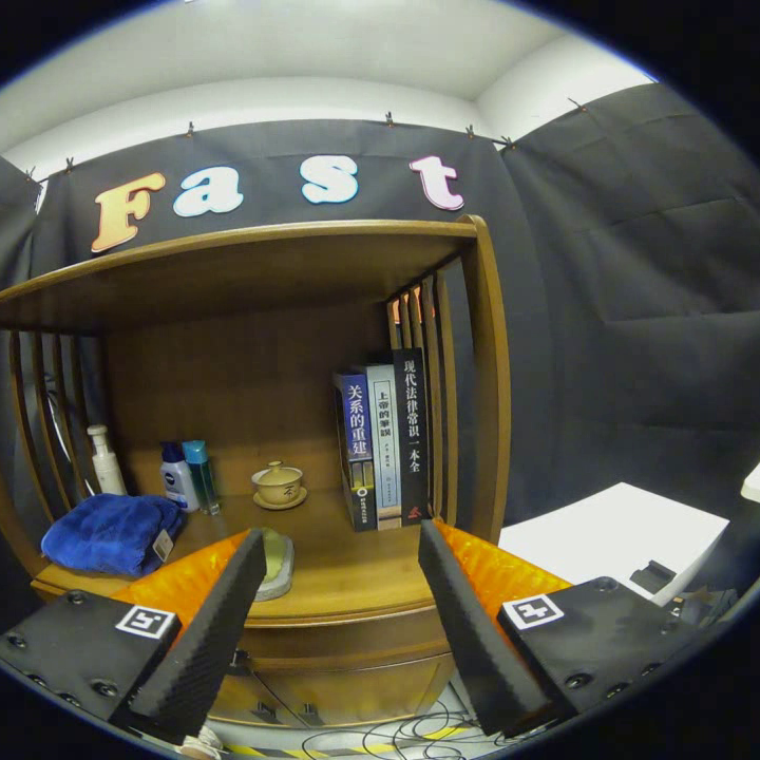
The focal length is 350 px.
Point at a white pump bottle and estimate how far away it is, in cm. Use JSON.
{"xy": [106, 461], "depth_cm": 50.3}
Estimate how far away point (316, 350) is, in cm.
63.7
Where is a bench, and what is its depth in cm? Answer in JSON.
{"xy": [349, 587], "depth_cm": 33.4}
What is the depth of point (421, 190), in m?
0.986
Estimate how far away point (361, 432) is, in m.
0.451
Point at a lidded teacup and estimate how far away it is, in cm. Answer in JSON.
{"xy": [278, 485], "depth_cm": 54.9}
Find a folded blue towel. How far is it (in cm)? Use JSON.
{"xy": [114, 534], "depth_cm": 35.2}
